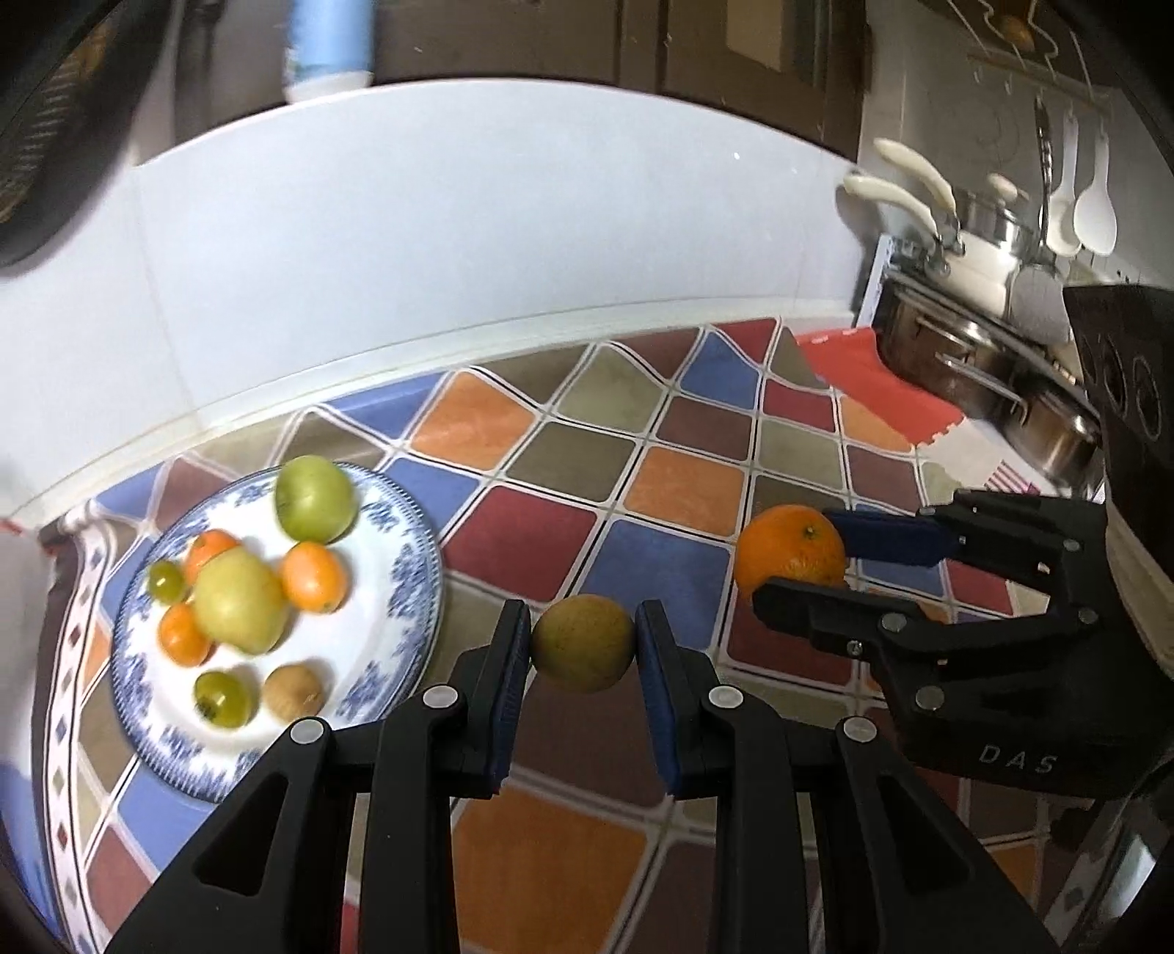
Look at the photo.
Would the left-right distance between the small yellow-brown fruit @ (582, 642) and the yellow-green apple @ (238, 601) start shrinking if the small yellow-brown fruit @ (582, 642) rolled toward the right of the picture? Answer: no
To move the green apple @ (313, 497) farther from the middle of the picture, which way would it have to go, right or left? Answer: left
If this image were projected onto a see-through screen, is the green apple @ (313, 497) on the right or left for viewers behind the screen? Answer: right
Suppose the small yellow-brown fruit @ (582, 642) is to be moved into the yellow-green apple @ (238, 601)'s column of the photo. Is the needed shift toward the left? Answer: yes
